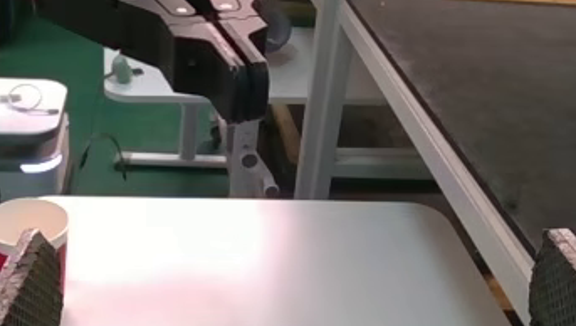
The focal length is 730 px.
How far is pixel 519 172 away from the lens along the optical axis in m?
0.63

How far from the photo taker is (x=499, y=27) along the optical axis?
0.99 meters

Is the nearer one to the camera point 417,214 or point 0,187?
point 417,214

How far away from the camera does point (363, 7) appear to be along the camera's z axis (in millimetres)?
1041

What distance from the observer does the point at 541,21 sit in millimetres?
1018

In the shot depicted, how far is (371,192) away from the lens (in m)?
1.29

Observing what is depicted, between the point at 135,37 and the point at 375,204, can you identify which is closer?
the point at 135,37

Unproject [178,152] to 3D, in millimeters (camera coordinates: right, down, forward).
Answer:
(-389, -37, 2588)

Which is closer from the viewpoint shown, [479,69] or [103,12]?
[103,12]

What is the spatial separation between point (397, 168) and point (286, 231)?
0.46 m

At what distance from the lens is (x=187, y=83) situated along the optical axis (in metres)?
0.27

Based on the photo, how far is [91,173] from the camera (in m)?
2.50

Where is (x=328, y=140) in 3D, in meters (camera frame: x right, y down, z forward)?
(0.064, -0.036, 1.203)

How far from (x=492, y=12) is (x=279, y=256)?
0.48 meters

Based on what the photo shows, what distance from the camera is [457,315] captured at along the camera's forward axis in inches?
29.03

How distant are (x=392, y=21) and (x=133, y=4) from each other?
742 millimetres
